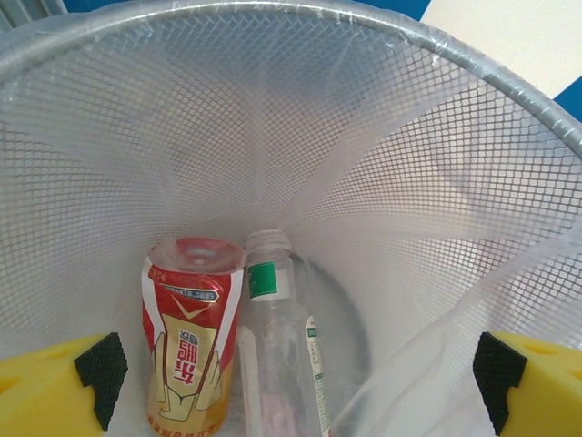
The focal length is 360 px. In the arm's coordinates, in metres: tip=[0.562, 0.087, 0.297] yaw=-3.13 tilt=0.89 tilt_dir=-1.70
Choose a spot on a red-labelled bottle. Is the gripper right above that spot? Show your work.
Red-labelled bottle: pixel (186, 341)
Where the gripper would land: (255, 371)
Gap right in the picture ≈ -0.048 m
Gap up in the picture ≈ 0.016 m
Picture right, in the arm's axes = (cos(yaw), sin(yaw)) = (cos(-3.13), sin(-3.13)) = (-1.000, -0.012)
Picture up, in the arm's axes = (-sin(yaw), cos(yaw)) = (0.012, -1.000)
Move = gap right × picture right + gap up × picture up = -0.048 × (-1.000, -0.012) + 0.016 × (0.012, -1.000) = (0.048, -0.015) m
Target = tip + move = (0.562, 0.087) + (0.048, -0.015) = (0.610, 0.072) m
Distance to move = √(0.048² + (-0.015)²) = 0.050 m
Lined up (within 0.02 m)? 0.050 ≥ 0.02, so no
